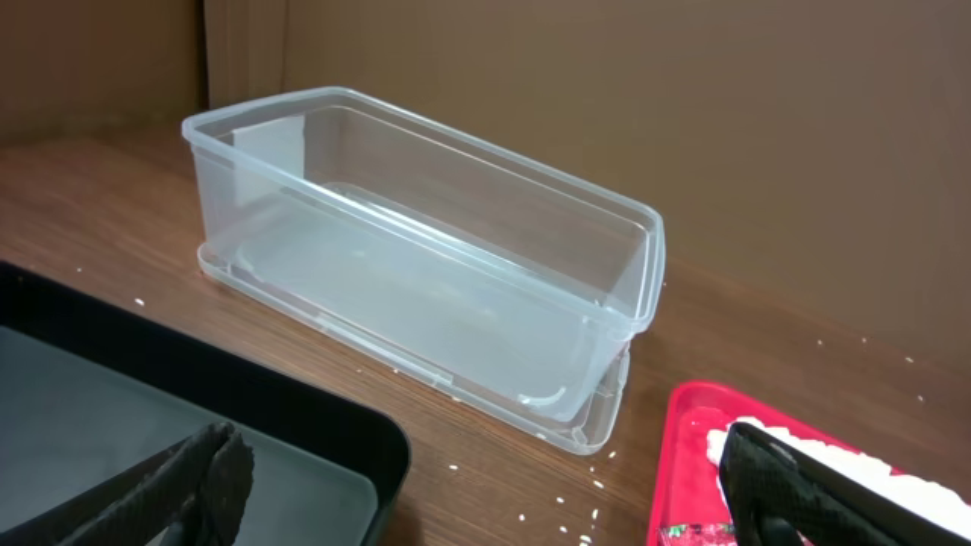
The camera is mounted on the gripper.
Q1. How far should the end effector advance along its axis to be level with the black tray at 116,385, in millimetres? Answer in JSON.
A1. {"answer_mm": 140}

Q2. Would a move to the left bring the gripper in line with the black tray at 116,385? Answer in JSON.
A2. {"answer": true}

